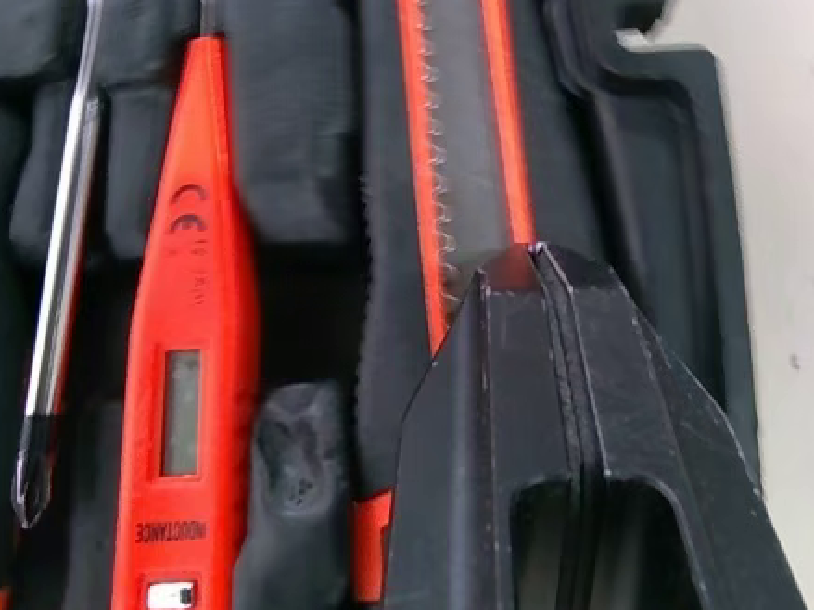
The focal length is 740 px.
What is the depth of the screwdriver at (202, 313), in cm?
10.3
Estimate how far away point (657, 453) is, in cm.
6.2
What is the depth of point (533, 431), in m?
0.06
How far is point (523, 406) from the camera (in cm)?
6.4
